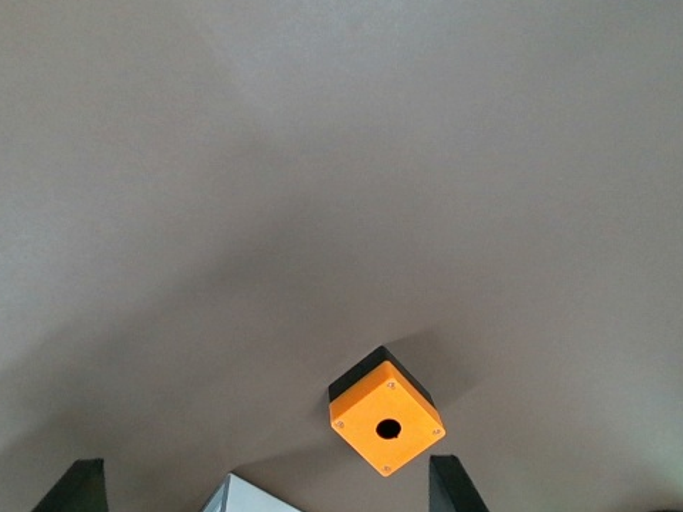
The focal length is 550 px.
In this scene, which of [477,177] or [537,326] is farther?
[537,326]

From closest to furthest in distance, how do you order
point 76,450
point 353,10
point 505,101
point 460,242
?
1. point 353,10
2. point 505,101
3. point 460,242
4. point 76,450

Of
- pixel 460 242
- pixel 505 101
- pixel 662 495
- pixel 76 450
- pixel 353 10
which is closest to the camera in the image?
pixel 353 10

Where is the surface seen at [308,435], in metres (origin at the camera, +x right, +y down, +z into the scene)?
(-0.034, 0.182, 0.551)

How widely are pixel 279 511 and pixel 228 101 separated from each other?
401 mm

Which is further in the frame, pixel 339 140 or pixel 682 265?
pixel 682 265

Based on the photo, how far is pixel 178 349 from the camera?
515mm

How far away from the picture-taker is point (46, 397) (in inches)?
20.55

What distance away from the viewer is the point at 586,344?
53.8 cm

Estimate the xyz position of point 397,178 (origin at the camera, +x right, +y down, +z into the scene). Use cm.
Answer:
(4.7, -6.6, 47.9)

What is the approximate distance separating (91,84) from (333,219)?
231mm

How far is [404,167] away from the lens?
47.6 centimetres

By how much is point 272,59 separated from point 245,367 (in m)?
0.28

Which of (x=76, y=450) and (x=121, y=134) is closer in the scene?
(x=121, y=134)

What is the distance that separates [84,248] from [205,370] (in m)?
0.16

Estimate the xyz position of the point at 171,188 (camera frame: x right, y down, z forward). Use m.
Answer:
(-0.147, -0.059, 0.469)

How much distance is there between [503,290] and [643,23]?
0.24 meters

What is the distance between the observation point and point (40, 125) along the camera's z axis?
447mm

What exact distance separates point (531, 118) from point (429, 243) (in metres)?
0.13

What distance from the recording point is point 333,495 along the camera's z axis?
22.58 inches

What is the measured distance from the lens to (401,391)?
474mm

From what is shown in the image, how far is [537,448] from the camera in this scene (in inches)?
22.46

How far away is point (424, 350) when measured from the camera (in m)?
0.53
